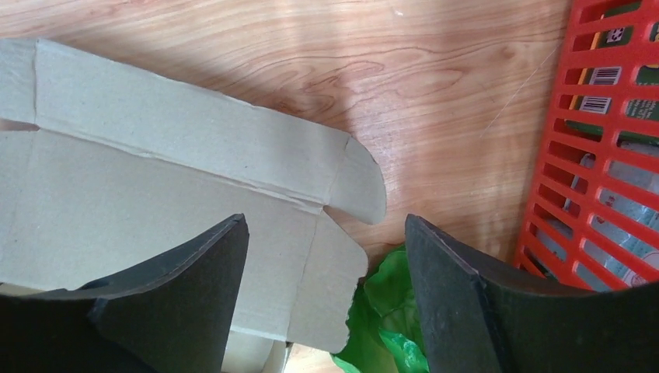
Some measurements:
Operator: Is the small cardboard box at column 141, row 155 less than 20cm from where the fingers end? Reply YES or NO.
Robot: YES
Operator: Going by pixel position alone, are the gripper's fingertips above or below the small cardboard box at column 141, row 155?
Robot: below
